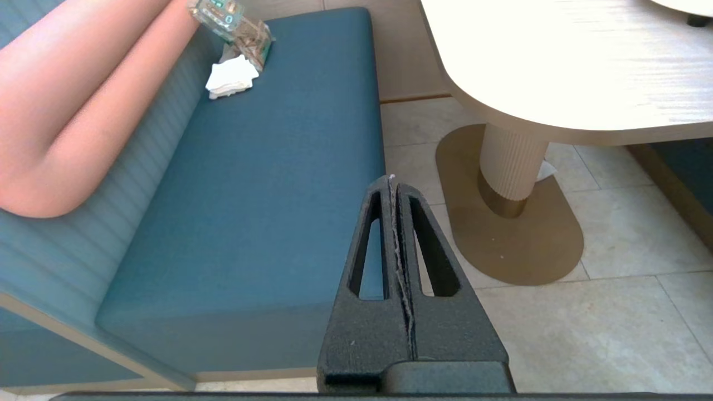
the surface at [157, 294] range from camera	62.6 cm.
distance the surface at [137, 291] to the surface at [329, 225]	36.2 cm.
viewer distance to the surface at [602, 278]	102.1 cm.
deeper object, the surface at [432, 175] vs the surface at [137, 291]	The surface at [432, 175].
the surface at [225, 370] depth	83.6 cm.
